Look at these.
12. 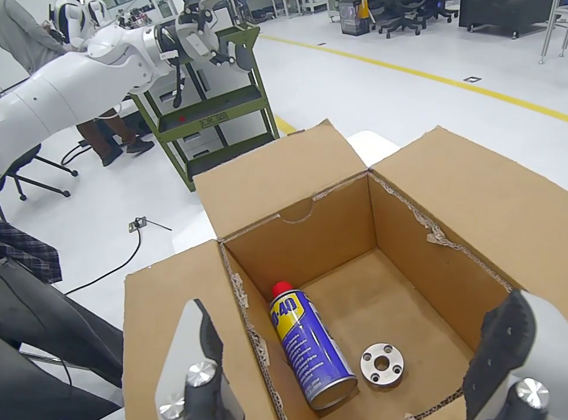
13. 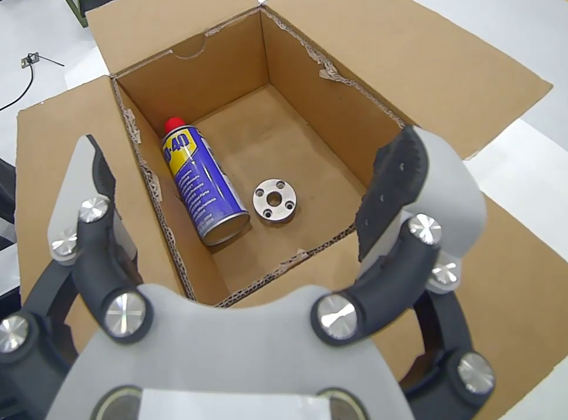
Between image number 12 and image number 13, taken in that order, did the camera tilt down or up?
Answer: Down.
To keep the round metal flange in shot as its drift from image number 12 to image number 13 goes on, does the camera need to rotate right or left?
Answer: Left.
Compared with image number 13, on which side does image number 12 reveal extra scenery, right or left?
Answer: Left.
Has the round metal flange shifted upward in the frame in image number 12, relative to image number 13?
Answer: No.
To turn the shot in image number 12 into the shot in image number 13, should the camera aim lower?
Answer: Yes.
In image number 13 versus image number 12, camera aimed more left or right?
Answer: Right.
